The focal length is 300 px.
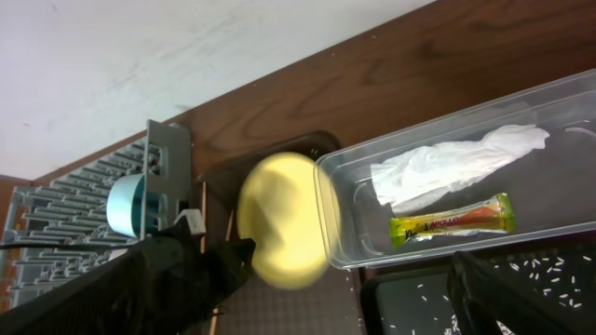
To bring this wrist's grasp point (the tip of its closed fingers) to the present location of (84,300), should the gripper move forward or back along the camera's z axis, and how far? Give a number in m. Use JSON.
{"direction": "back", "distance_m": 0.027}

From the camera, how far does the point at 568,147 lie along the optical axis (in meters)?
0.337

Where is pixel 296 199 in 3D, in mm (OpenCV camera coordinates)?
(2, 53, 481)

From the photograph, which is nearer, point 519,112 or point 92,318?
point 92,318

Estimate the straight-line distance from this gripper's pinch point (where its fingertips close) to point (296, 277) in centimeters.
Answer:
37.2

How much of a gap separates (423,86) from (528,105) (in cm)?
13.5

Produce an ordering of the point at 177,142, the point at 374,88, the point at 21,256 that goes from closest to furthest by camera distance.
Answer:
the point at 374,88
the point at 177,142
the point at 21,256

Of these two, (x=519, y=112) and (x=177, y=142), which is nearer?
(x=519, y=112)

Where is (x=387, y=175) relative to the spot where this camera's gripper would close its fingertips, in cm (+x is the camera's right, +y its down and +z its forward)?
(11.7, -2.4, 28.8)

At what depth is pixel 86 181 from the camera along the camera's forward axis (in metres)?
0.722

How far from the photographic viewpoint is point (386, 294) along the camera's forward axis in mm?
383

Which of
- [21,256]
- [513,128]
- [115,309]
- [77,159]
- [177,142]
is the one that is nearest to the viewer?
[115,309]

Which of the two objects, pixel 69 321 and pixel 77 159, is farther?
pixel 77 159

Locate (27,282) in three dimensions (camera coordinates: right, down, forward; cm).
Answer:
(-62.5, 27.1, 69.9)

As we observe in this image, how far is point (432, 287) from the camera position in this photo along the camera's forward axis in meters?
0.363

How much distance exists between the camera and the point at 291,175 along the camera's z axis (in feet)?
1.631

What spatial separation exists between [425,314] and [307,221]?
0.194 metres

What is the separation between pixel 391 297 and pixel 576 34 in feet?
1.298

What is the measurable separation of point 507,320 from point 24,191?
99.5 cm

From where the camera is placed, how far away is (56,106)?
604 millimetres

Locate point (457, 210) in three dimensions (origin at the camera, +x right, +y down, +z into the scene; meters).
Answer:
(0.191, 0.052, 0.354)

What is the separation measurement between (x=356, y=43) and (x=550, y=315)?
51.3 centimetres

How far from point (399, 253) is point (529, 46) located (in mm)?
317

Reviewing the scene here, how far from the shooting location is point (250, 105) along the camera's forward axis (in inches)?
23.09

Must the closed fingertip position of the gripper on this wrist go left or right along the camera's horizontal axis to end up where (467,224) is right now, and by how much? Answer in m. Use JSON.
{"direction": "right", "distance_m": 0.197}

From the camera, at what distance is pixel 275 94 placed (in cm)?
56.5

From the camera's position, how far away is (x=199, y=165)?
60.5cm
